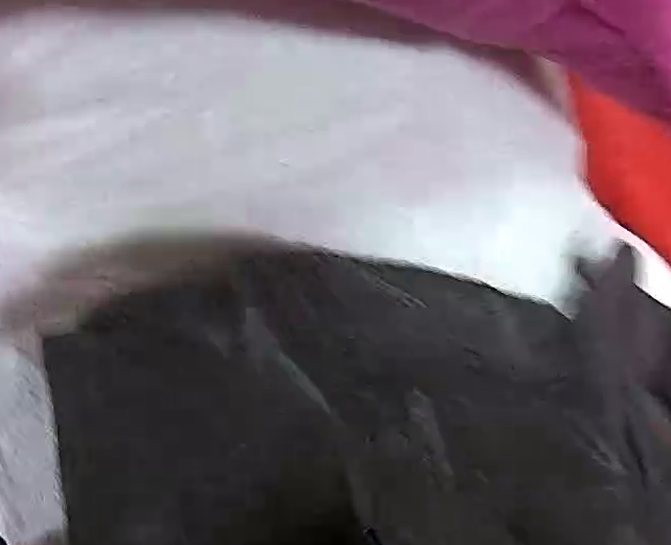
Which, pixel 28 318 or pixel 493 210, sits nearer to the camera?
pixel 28 318

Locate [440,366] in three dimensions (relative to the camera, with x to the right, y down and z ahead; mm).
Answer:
(33, 28, 197)

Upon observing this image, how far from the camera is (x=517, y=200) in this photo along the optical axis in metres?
0.258

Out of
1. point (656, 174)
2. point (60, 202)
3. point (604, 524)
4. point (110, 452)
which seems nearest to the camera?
point (110, 452)

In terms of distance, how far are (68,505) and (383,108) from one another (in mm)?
163

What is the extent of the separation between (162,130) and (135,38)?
0.099 feet

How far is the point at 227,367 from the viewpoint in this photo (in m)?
0.131

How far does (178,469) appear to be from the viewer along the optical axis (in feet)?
0.363

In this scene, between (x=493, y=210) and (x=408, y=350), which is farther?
(x=493, y=210)

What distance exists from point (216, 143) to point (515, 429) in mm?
132

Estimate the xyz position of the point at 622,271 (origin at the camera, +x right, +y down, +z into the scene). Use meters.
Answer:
(0.151, -0.006, 0.314)

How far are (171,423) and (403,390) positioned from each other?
8.2 centimetres

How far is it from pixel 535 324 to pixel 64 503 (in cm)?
19.4

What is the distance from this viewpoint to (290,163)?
20.2 centimetres

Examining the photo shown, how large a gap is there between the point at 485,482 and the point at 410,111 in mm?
125

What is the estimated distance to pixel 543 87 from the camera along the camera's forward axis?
0.297 metres

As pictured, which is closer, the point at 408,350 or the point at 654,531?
the point at 408,350

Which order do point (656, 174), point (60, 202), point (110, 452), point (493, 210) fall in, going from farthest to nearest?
point (656, 174) → point (493, 210) → point (60, 202) → point (110, 452)

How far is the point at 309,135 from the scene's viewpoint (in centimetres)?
20.4

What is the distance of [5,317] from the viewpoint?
150 mm

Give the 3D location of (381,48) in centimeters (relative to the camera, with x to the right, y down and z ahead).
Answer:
(1.9, -7.7, 21.4)

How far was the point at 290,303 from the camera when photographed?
17.1 cm

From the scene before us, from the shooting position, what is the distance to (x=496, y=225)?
249mm
